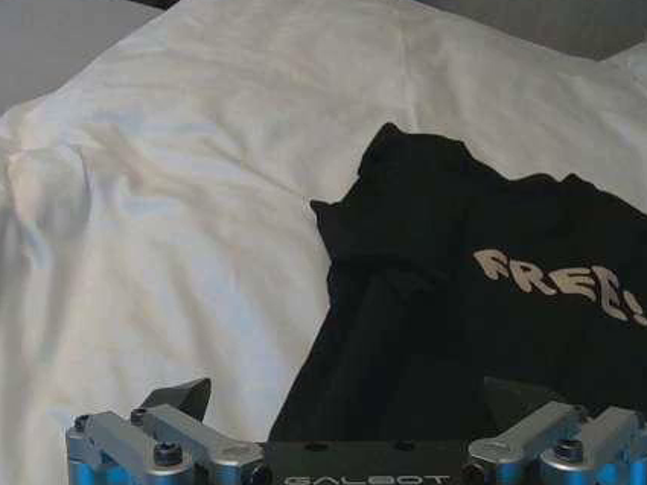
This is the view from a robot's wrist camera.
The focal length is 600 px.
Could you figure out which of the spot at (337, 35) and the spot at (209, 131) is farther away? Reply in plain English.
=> Comparing the spot at (209, 131) and the spot at (337, 35), the more distant object is the spot at (337, 35).
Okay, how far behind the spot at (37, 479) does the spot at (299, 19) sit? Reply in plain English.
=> The front-to-back separation from the spot at (37, 479) back to the spot at (299, 19) is 0.822 metres.
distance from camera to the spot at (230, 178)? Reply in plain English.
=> Judging by eye, the spot at (230, 178) is 0.534 metres from the camera.
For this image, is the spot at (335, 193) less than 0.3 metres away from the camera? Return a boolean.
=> false
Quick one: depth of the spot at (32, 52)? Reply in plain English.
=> Seen from the camera, the spot at (32, 52) lies at a depth of 1.122 metres.
